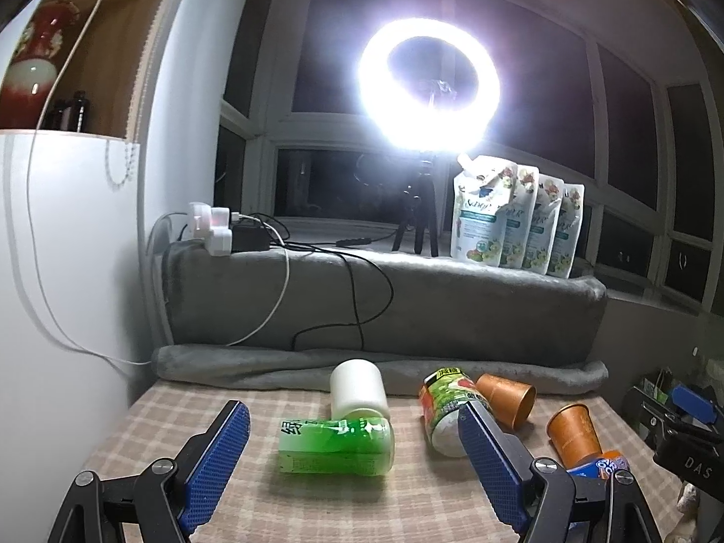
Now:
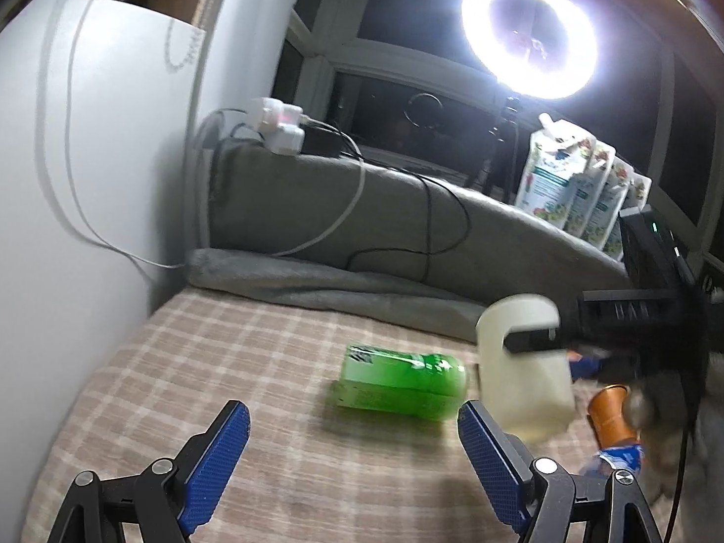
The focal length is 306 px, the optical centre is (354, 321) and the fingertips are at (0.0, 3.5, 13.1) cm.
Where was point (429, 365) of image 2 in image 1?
[353, 429]
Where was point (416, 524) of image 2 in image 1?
out of view
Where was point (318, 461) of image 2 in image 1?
[266, 519]
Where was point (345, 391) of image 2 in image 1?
[283, 460]
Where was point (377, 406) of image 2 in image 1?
[314, 470]
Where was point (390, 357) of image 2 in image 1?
[318, 426]
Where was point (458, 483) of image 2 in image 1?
[398, 529]
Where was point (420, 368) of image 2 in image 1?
[345, 433]
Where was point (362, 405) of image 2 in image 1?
[301, 470]
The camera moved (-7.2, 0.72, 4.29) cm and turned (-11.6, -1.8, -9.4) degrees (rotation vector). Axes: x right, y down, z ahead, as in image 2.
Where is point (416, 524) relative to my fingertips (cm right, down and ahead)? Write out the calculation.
Same point in image 1: out of view, so can't triangulate
Depth by eye ≈ 19.6 cm
Right of the camera ≈ 4.8 cm
Down from the camera ≈ 15.8 cm
From the fingertips = (right, down, depth) − fingertips = (4.8, 15.8, 19.6) − (0.0, 3.5, 13.1) = (4.8, 12.3, 6.5) cm
Between the fingers? no
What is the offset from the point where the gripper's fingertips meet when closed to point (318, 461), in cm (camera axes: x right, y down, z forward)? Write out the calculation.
Same point in image 1: (266, 519)
Lens distortion: too large to triangulate
Depth by eye ≈ 22.9 cm
Right of the camera ≈ -3.0 cm
Down from the camera ≈ 11.4 cm
From the fingertips = (right, down, depth) − fingertips = (-3.0, 11.4, 22.9) − (0.0, 3.5, 13.1) = (-3.0, 7.9, 9.8) cm
Between the fingers? no
